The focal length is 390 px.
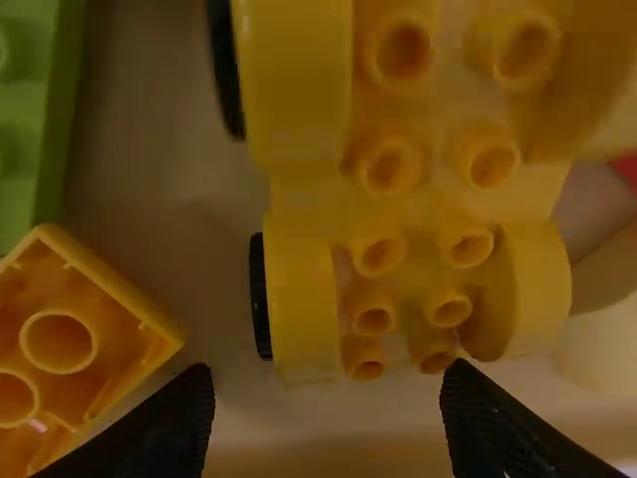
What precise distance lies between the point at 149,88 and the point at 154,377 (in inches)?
2.77

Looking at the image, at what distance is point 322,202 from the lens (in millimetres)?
63

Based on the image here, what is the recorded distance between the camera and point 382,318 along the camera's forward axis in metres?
0.073

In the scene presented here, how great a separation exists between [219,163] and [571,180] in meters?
0.089

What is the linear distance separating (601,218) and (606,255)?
10 mm

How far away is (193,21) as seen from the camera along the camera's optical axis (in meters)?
0.080

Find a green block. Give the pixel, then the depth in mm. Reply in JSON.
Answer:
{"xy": [35, 111], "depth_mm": 67}

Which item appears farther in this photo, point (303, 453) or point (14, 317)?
point (303, 453)

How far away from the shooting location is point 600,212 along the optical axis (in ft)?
0.344

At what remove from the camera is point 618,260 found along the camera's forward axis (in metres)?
0.099

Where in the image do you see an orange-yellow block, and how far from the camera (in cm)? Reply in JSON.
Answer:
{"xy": [60, 340], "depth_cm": 7.2}

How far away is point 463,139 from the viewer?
0.061m

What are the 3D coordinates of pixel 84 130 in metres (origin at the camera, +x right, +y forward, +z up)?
(-0.052, 0.083, 0.024)

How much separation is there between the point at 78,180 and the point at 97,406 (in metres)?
0.048

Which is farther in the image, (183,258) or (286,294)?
(183,258)

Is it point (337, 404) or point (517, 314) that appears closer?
point (517, 314)

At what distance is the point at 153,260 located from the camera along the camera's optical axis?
0.092 metres

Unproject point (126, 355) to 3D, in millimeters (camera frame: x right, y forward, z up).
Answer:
(-38, 74, -21)

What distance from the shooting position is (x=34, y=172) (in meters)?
0.069
